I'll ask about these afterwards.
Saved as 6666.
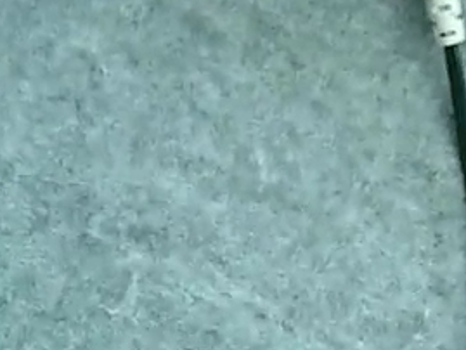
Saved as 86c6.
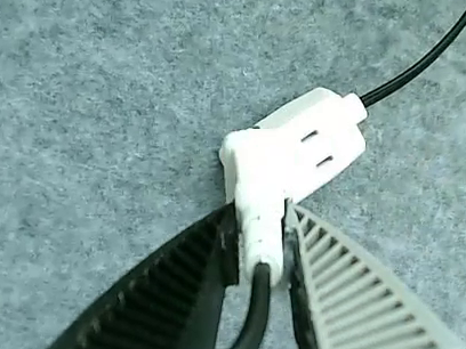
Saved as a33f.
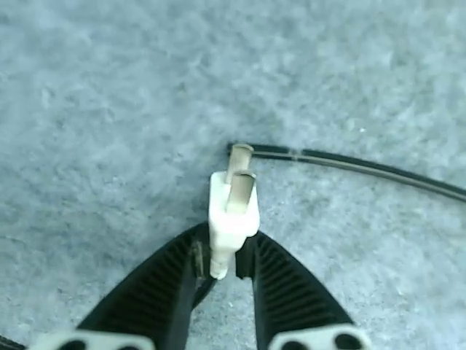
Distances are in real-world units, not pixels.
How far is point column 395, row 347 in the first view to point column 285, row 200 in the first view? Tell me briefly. Looks like 5.9 cm.
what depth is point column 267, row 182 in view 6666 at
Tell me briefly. The depth is 23.9 cm.
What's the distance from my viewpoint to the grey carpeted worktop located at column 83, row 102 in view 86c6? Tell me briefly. It's 18.4 cm away.
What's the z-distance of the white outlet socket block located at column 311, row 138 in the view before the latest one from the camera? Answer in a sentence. The camera is 18.4 cm from the white outlet socket block located at column 311, row 138 in the view before the latest one.
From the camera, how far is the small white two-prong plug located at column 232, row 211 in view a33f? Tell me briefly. Its depth is about 9.6 cm.
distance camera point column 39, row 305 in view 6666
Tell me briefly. Around 24.1 cm.
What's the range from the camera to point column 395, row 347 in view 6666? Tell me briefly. I'd say 24.2 cm.
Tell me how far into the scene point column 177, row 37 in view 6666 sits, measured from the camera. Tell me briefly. 23.7 cm from the camera.
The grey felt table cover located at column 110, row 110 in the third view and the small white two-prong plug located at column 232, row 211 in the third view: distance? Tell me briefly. They're about 4.7 cm apart.
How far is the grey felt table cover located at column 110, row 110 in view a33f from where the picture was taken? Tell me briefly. It's roughly 9.8 cm from the lens.
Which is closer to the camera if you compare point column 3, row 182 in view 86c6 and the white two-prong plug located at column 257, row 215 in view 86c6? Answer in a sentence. The nearer one is the white two-prong plug located at column 257, row 215 in view 86c6.
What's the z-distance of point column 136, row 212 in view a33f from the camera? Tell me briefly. 11.7 cm.
